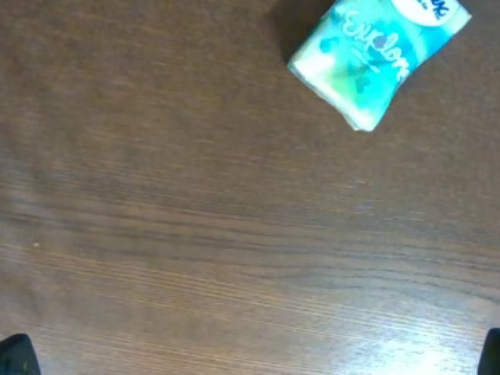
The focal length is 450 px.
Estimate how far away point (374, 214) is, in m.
0.262
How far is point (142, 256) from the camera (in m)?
0.264
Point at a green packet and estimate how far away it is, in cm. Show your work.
Pixel: (395, 17)
Edge pixels: (337, 0), (415, 69)
Size in pixels = sqrt((415 - 337)^2 + (69 - 0)^2) = 104 px
True size ≈ 4.9 cm
Distance = focal length * true size / size in pixels = 450 * 4.9 / 104 = 21.2 cm
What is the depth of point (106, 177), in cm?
25.2
